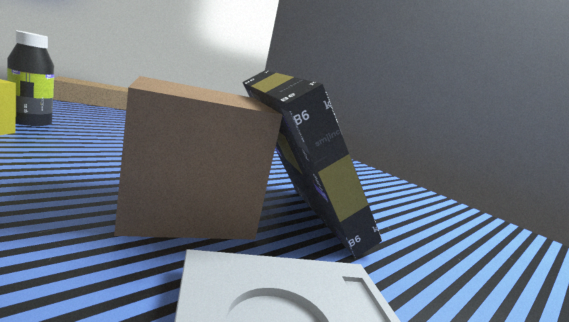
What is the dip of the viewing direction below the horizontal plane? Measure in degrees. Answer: 15
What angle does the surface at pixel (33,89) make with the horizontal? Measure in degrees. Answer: 90
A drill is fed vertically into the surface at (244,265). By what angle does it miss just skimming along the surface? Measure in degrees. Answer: 90
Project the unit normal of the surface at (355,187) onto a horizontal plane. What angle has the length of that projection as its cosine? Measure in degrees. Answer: 0
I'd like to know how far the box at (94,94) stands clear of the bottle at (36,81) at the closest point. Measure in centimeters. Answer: 14.2
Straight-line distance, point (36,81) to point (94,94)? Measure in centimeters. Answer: 19.3
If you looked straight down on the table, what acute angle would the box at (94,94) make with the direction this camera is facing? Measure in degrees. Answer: 63
